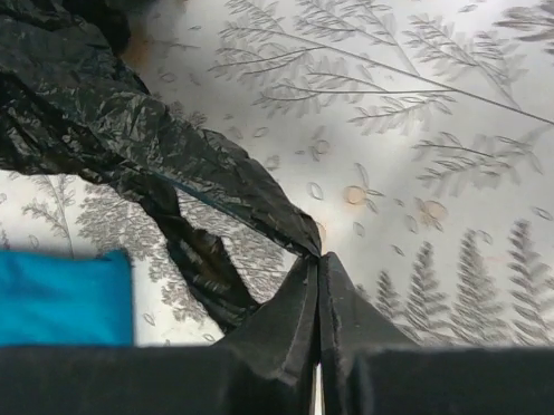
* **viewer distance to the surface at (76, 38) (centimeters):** 17.4
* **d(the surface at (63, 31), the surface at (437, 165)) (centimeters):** 14.8
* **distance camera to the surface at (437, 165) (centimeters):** 19.2
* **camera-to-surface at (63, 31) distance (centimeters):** 17.6
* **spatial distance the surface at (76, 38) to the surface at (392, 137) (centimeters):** 12.5
